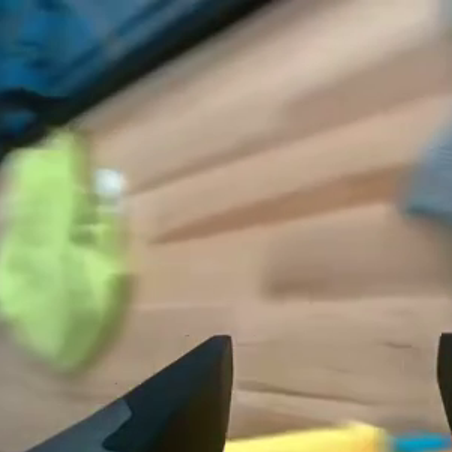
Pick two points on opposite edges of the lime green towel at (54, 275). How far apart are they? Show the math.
True size ~ 18.1 cm
Edges: (36, 351), (86, 151)
Size in the image = sqrt((86 - 36)**2 + (351 - 151)**2) = 206 px
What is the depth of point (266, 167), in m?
0.282
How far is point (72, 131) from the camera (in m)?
0.463
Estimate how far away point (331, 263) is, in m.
0.239
